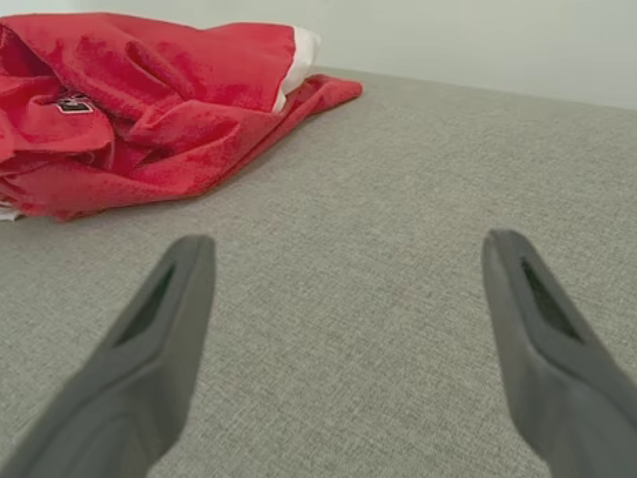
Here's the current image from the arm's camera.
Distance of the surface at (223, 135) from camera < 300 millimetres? no
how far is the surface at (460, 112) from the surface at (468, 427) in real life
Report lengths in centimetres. 24.4 centimetres
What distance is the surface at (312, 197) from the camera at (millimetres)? 343 millimetres
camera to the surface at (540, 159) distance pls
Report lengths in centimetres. 32.8 centimetres
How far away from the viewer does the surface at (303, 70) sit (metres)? 0.442 metres
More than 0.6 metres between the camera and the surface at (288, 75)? no
